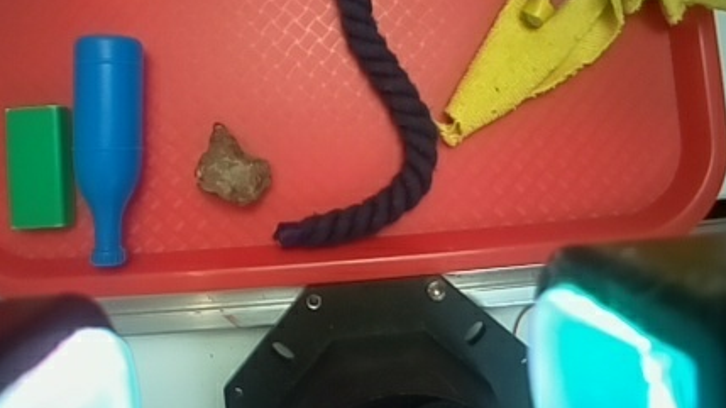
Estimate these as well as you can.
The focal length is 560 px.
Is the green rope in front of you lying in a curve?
It's curved, but dark purple, not green.
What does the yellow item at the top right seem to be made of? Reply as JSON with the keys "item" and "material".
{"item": "yellow item", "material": "fabric"}
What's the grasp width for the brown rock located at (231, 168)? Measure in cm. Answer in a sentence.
Edge to edge, the brown rock located at (231, 168) spans 3.4 centimetres.
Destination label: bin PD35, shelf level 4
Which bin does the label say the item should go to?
The label says it should go to bin PD35.
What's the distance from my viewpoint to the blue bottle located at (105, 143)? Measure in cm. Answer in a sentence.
The blue bottle located at (105, 143) sits 25.5 centimetres from the camera.
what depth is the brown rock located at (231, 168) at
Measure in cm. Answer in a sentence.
As far as I can tell, the brown rock located at (231, 168) is 25.3 centimetres from the camera.
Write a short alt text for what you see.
Assorted objects on a red tray
